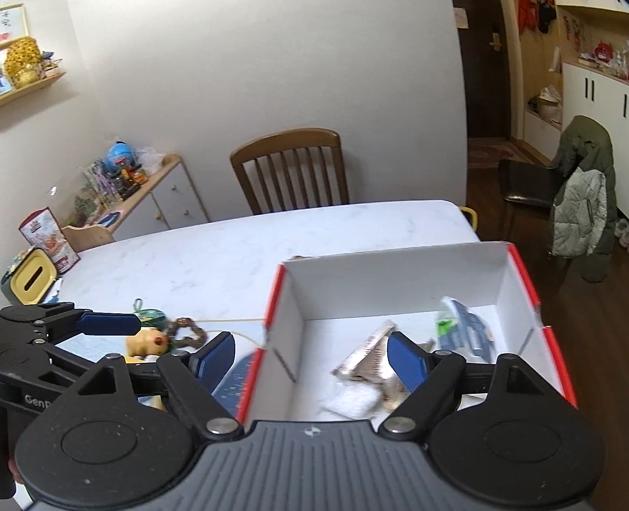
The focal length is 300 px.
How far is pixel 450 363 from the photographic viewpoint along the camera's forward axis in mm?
83

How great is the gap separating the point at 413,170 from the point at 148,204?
1.11 meters

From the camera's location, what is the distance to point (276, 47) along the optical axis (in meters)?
0.96

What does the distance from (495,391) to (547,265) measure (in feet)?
5.58

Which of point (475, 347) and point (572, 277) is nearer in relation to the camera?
point (475, 347)

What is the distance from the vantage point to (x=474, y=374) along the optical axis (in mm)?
83

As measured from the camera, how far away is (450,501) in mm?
33

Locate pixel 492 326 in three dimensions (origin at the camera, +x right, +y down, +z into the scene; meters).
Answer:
(0.231, 0.090, 0.337)

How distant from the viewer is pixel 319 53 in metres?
0.97

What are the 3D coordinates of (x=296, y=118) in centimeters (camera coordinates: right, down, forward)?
(-7.4, -56.2, 115.3)

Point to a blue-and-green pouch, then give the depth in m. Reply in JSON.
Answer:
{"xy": [464, 330], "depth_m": 0.289}

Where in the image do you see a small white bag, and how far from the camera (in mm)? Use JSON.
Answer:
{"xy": [349, 401], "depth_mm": 290}

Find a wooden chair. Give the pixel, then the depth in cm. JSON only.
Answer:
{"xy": [290, 173], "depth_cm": 123.3}

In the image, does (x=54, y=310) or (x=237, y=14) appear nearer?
(x=54, y=310)

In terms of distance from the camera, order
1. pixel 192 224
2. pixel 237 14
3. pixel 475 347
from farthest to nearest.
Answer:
pixel 192 224 > pixel 237 14 > pixel 475 347

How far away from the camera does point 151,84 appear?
3.430 ft

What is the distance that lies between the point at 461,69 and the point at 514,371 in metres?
1.28

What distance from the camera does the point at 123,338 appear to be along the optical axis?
0.47m

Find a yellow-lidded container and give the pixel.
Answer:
(32,280)

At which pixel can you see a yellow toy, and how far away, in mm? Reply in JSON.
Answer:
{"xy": [147, 345], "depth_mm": 395}

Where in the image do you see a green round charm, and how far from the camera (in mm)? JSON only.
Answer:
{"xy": [151, 316], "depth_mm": 448}

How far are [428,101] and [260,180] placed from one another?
773mm

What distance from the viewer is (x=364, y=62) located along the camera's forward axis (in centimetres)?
97.8
